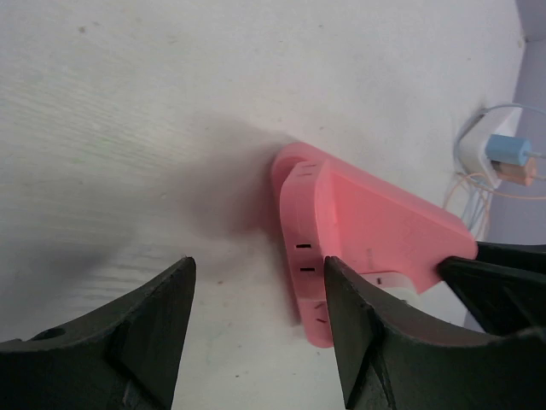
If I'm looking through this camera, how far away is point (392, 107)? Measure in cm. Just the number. 32
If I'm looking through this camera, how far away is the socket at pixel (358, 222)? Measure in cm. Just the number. 19
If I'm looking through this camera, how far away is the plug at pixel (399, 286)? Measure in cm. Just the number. 20
